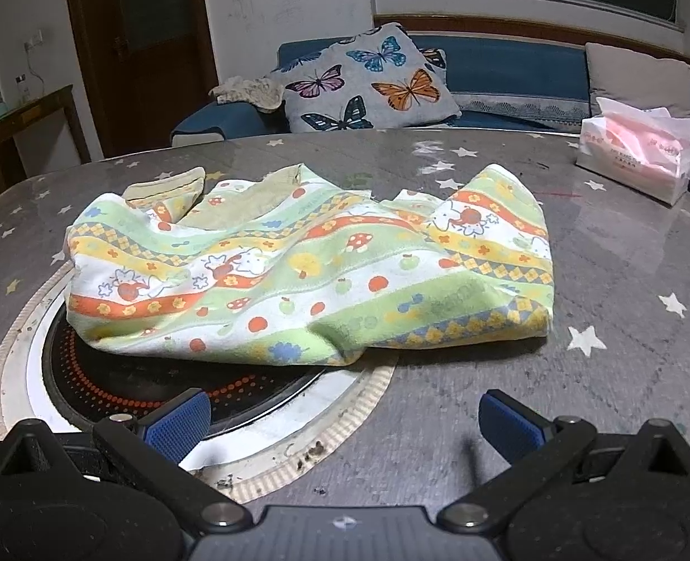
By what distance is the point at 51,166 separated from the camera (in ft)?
7.137

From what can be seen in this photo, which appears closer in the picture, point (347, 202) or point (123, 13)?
point (347, 202)

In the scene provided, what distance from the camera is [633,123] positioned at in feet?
1.085

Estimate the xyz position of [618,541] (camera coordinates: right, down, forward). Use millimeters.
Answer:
(39, 36, 40)

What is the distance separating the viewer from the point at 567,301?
0.228 meters

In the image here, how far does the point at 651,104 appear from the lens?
1.320 m

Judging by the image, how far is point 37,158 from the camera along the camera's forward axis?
7.007 ft

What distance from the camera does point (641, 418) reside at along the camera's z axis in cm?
15.6

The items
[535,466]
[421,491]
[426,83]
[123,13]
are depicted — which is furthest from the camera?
[123,13]

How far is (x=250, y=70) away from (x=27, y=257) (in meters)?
1.764

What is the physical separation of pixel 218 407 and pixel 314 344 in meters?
0.058

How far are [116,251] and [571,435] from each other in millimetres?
248

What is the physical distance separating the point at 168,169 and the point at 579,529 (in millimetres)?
541

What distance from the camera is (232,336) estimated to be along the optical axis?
0.657 ft

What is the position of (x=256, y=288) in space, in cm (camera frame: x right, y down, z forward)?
(-4.9, 0.4, 22.8)

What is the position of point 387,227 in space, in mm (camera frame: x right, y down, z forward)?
(22, -28, 218)

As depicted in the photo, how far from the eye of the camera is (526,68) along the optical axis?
151.3 centimetres

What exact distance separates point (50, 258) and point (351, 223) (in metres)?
0.317

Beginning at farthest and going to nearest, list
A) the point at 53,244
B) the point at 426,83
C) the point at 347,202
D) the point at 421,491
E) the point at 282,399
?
the point at 426,83 > the point at 53,244 > the point at 347,202 > the point at 282,399 > the point at 421,491

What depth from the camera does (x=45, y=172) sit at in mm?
2198

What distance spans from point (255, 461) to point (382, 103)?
1.401m

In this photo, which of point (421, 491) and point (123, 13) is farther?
point (123, 13)

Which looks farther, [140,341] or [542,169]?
[542,169]
